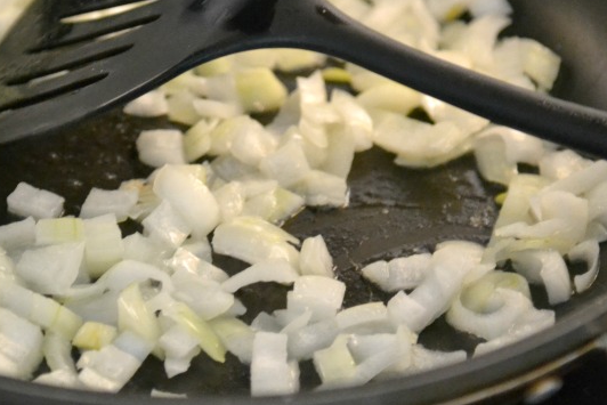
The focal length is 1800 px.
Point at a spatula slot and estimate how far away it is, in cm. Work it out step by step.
Position in the image: (95, 30)
Opposite edges: (29, 50), (161, 13)
Span in the image = √((161 − 29)² + (50 − 13)²) = 137 px
Real span ≈ 3.1 cm
Depth = focal length × real span / span in the image = 1800 × 3.1 / 137 = 40.7 cm
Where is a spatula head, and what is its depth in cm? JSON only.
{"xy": [116, 32], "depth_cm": 41.0}
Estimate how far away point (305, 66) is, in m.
0.45
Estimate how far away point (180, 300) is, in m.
0.38
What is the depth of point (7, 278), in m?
0.38
